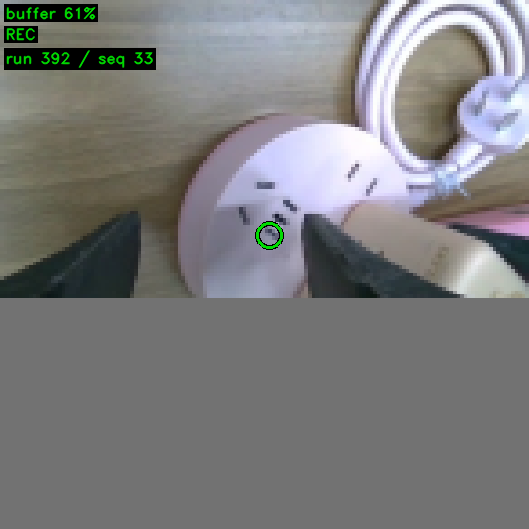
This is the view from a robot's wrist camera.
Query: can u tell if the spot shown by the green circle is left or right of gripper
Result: right
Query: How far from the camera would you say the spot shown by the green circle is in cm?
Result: ~16.8 cm
